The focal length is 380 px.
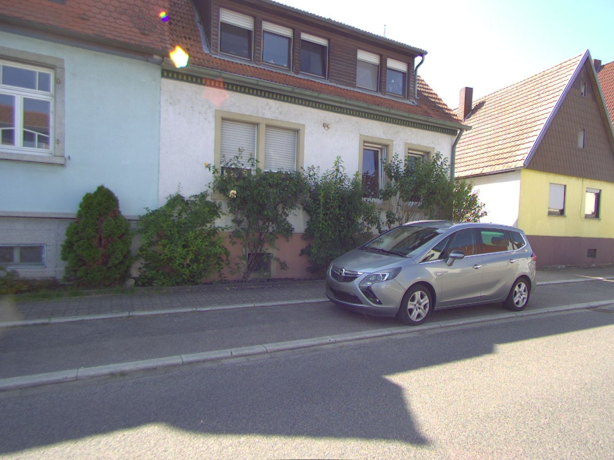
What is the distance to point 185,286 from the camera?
7624 mm

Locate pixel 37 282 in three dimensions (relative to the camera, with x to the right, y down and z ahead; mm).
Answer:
(-4980, 927, 7056)

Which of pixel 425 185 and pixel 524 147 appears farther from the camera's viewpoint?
pixel 524 147

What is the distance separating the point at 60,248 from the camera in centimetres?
701

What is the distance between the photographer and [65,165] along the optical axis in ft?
24.3

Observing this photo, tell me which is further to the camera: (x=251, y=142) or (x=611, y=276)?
(x=611, y=276)

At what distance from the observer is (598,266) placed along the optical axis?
14.7 meters

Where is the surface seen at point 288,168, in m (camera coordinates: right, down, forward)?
(-0.47, -1.50, 9.69)

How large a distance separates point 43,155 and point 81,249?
190 centimetres

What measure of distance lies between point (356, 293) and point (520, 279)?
3.74 metres

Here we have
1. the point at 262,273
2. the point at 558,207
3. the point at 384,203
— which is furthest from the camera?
the point at 558,207

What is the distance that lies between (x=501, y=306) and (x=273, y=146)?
6223mm

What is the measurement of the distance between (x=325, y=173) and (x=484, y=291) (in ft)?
15.9

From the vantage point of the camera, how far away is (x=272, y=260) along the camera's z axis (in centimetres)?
939

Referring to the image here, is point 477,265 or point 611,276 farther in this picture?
point 611,276

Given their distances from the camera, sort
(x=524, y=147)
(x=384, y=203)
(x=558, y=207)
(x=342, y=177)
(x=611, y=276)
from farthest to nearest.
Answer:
(x=558, y=207), (x=524, y=147), (x=611, y=276), (x=384, y=203), (x=342, y=177)

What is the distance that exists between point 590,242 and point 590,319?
1202 centimetres

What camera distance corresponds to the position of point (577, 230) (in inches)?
622

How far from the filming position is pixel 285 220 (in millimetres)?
9382

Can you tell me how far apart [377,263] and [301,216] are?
4145 mm

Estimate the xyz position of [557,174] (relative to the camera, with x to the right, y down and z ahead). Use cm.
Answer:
(1003, -213, 1497)

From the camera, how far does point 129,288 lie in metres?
7.16

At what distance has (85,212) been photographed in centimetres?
692
